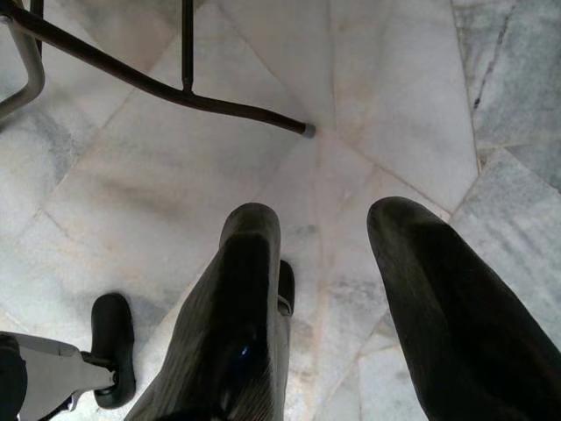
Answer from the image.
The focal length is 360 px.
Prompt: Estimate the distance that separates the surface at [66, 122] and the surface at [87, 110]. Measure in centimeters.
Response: 4.9

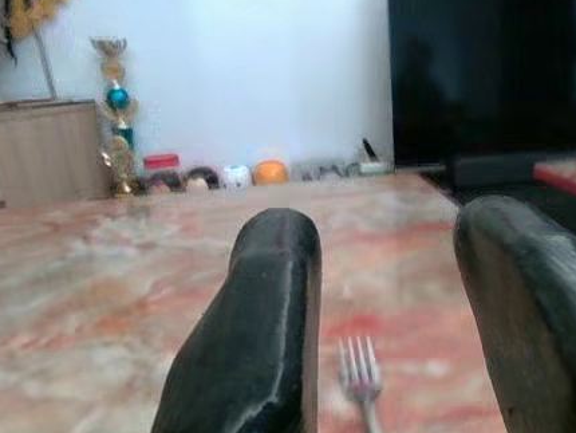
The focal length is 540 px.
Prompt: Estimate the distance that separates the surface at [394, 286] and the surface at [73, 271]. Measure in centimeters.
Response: 34.1

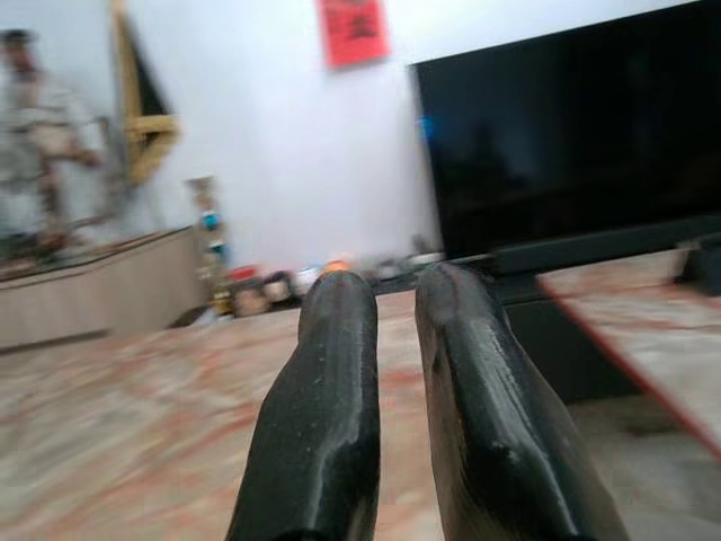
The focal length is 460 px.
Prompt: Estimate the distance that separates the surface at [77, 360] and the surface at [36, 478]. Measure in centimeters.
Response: 48.6

